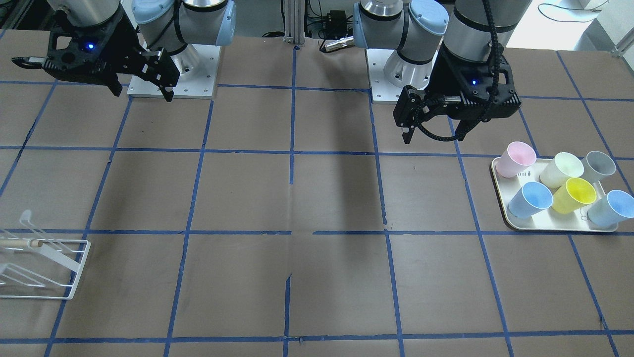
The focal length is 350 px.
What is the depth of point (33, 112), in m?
0.99
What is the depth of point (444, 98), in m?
0.50
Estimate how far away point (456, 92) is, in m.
0.46
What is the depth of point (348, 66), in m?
1.15
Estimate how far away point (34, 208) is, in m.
0.85
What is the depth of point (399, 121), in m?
0.53
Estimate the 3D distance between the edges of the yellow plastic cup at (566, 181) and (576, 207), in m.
0.07
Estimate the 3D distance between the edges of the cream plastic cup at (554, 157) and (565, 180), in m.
0.07
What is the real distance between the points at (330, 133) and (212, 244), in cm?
44.9
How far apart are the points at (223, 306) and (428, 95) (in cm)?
60.5
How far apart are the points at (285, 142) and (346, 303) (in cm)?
47.1
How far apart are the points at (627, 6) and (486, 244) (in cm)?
250.4
